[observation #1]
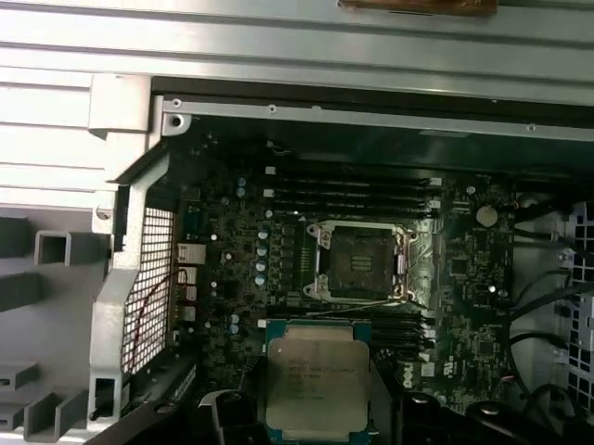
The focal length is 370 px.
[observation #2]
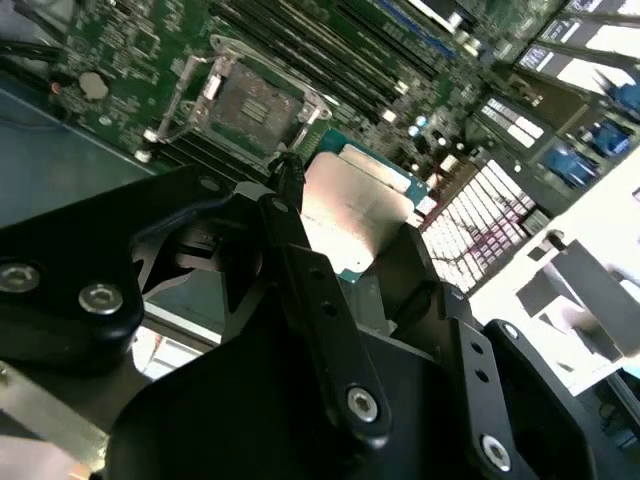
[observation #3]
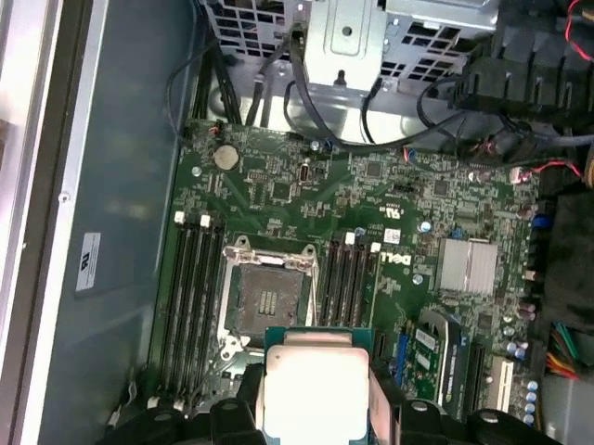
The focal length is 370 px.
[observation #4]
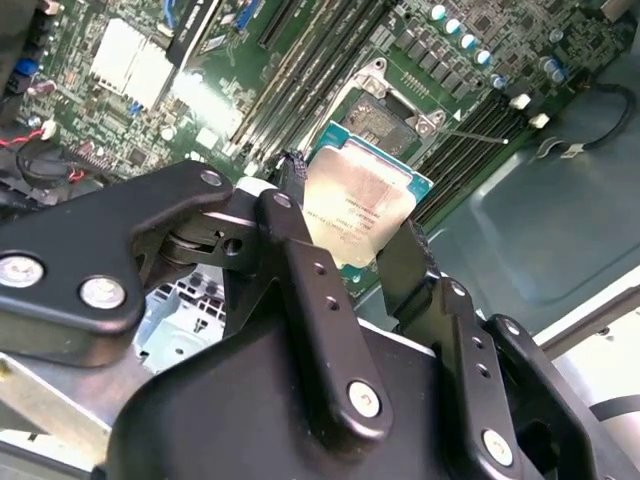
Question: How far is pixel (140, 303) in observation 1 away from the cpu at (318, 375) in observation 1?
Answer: ~5.2 in

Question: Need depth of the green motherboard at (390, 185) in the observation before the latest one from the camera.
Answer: Close to 12.3 in.

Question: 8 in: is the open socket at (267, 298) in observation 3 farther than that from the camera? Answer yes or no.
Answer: yes

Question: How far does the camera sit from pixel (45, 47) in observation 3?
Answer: 12.9 in.

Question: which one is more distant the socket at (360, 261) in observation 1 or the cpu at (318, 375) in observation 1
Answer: The farther one is the socket.

